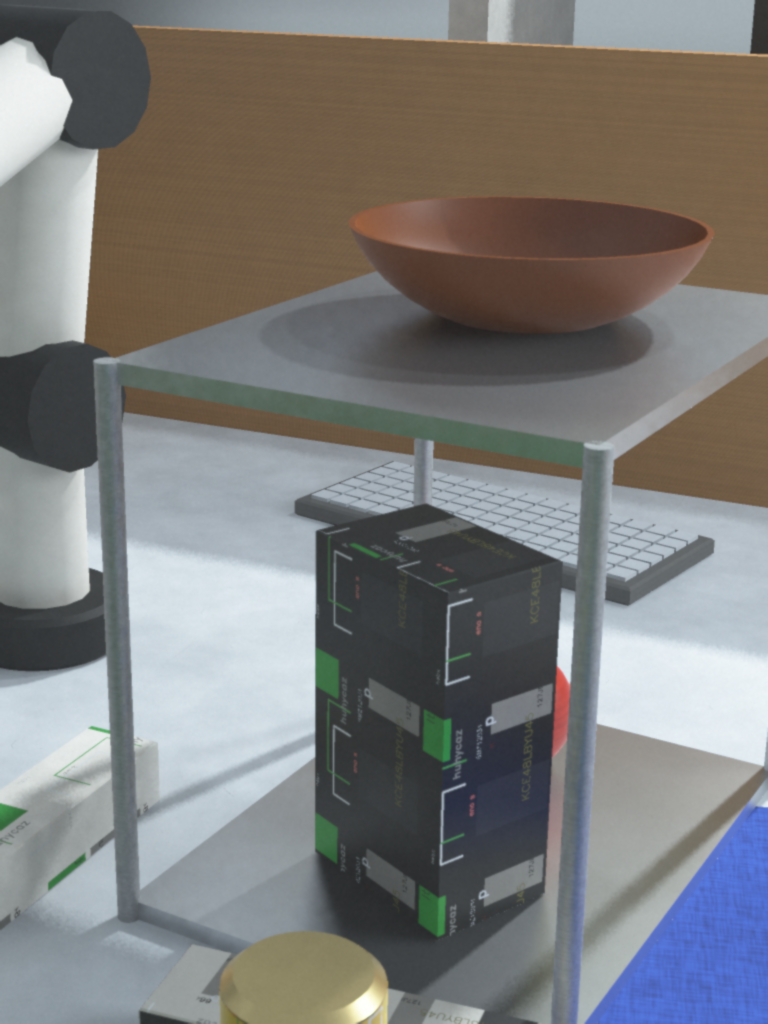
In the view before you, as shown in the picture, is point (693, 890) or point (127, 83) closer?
point (693, 890)

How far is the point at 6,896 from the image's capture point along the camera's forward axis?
2.567ft

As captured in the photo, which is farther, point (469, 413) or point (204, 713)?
point (204, 713)

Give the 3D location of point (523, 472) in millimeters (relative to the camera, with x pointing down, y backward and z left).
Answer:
(-34, -1445, -120)

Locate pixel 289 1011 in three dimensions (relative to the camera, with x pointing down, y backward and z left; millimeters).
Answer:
(152, -511, 29)

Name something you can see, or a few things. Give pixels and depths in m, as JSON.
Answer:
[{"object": "bowl", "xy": [530, 281], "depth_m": 0.714}]

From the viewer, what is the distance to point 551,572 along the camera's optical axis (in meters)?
0.742

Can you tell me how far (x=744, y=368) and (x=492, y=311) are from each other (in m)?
0.114

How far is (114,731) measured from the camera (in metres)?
0.758

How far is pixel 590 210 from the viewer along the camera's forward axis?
2.800ft

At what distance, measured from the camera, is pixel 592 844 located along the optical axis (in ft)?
2.775

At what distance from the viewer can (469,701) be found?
732 mm

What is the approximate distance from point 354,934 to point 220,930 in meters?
0.061

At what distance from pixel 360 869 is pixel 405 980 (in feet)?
0.258

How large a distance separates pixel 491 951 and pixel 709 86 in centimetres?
77.1

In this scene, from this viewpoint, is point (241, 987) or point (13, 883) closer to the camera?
point (241, 987)

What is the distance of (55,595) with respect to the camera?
41.63 inches

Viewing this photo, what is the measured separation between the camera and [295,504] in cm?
132.9
